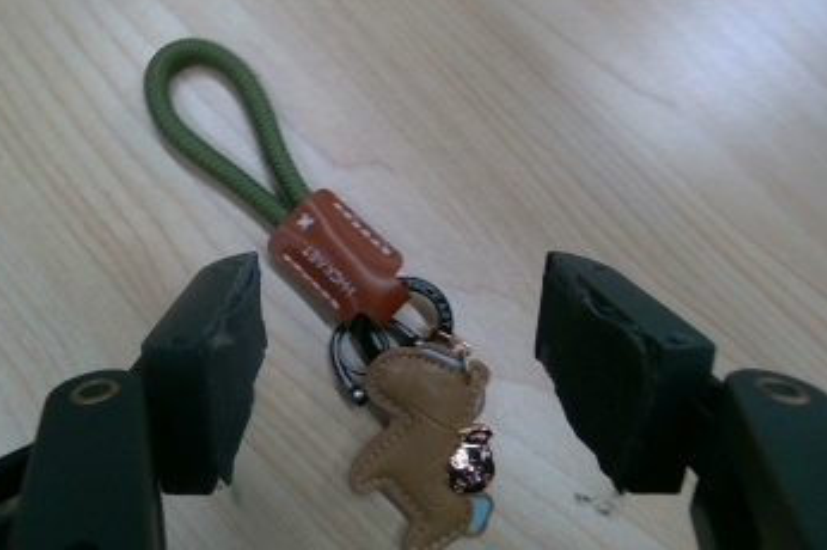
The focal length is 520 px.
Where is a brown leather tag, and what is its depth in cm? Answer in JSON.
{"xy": [338, 257], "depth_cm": 14.1}
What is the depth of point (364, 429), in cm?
14.6
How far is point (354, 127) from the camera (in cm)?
16.4
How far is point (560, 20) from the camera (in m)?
0.184
